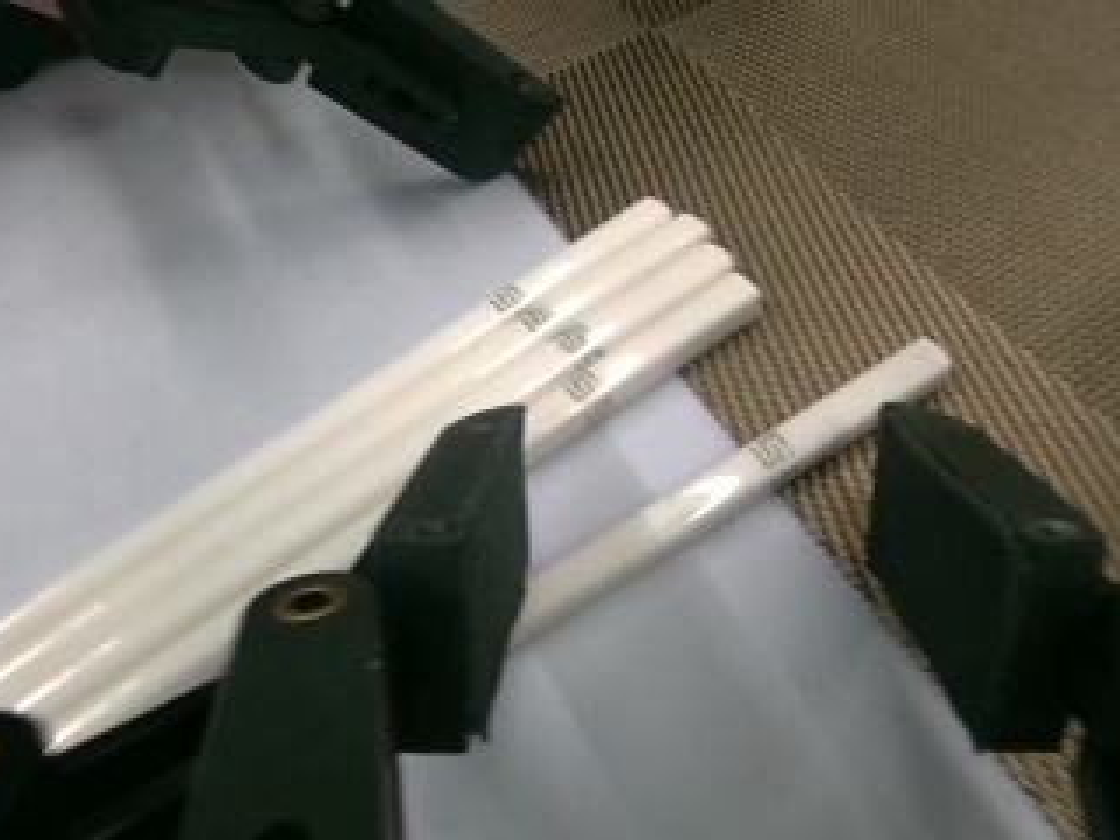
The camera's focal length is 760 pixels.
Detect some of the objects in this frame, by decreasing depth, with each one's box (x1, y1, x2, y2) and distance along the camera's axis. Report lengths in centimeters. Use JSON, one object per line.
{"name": "white chopstick", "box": [32, 273, 760, 749], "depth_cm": 11.7}
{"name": "white chopstick", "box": [511, 340, 952, 644], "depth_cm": 11.5}

